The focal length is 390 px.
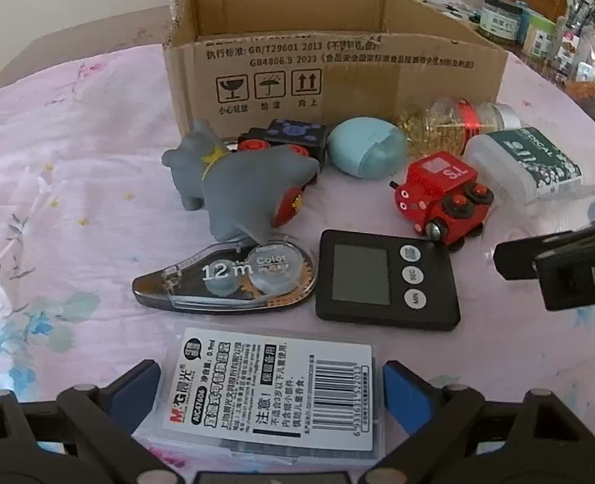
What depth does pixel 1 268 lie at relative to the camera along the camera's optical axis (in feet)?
0.58

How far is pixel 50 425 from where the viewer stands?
75 mm

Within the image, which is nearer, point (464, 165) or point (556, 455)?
point (556, 455)

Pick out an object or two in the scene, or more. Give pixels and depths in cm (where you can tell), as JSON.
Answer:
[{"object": "grey toy animal", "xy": [240, 184], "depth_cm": 17.8}, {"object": "clear refill box", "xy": [276, 388]}, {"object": "red toy train", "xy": [443, 197], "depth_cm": 19.6}, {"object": "desk", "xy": [16, 247], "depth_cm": 19.0}, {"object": "black timer", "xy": [386, 281], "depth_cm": 18.0}, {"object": "tape dispenser", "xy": [227, 281], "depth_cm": 17.3}]

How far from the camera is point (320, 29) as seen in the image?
1.431 feet

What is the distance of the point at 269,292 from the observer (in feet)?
0.56

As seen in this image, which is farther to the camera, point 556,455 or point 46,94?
point 46,94

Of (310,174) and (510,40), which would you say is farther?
(510,40)

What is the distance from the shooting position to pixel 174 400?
0.426 ft

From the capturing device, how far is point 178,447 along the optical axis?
0.12 m

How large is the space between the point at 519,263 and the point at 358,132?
0.13 m

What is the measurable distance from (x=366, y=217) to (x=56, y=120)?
284 millimetres

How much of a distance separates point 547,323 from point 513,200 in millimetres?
74

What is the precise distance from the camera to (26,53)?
49.5 cm

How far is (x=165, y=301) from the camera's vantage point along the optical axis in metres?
0.17

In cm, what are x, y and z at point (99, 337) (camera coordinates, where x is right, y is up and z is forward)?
(-9.2, -4.3, 15.9)

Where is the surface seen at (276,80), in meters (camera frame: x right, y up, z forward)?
(-0.012, 0.104, 0.235)

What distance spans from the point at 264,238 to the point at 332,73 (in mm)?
133
